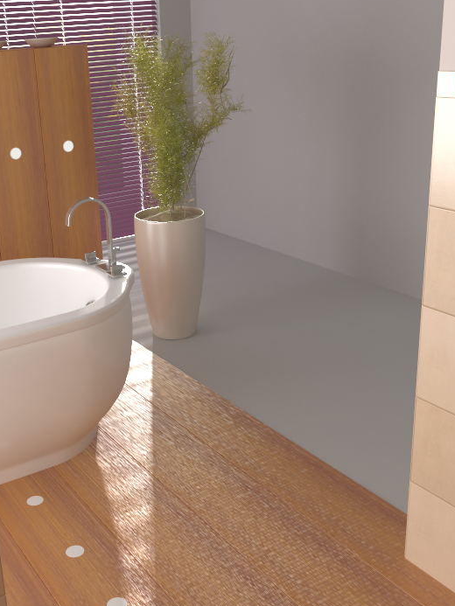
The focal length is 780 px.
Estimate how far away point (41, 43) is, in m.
3.776
